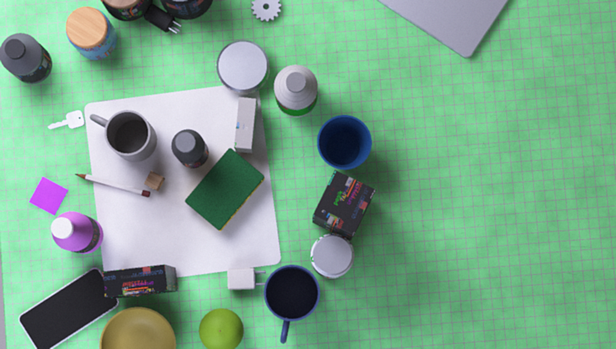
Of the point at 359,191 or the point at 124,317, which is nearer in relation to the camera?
the point at 359,191

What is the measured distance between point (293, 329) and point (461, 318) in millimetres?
269

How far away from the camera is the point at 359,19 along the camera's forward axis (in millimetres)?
2444

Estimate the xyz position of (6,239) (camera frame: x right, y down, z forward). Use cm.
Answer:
(-48.4, 10.4, 241.2)

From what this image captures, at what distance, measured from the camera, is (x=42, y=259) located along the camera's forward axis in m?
2.410

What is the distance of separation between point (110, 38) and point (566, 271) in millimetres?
815

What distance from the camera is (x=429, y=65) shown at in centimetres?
243.8

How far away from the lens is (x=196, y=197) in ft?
7.815

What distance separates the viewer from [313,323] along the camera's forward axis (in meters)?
2.401

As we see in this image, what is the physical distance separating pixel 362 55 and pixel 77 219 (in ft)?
1.775

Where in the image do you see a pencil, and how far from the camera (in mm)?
(115,185), 2408 mm

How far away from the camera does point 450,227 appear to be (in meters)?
2.415

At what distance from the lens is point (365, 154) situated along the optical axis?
234.7 centimetres

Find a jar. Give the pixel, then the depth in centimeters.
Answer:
[91,33], 233.0 centimeters

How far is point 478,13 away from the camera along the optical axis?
2.433 m

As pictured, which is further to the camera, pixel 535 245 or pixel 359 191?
pixel 535 245

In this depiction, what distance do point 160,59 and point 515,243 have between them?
64.4cm

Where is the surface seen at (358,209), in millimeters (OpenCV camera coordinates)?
(74, 52, 2217)
